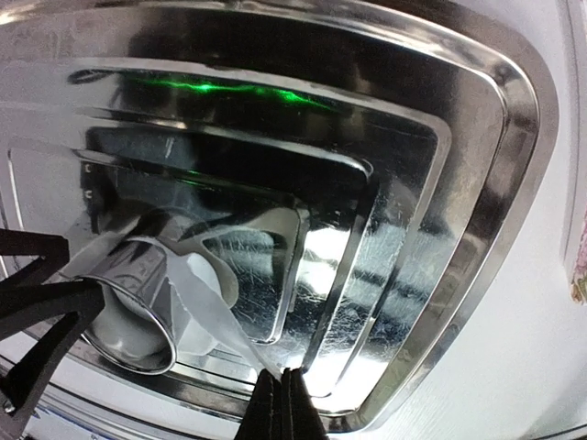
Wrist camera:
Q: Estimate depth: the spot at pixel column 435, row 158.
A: 10.8 centimeters or so.
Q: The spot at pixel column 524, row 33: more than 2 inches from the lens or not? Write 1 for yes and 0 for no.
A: 1
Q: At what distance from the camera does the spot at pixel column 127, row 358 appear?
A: The depth is 12.6 centimeters.
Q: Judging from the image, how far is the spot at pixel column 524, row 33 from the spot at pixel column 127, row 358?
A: Looks like 21.7 centimeters.
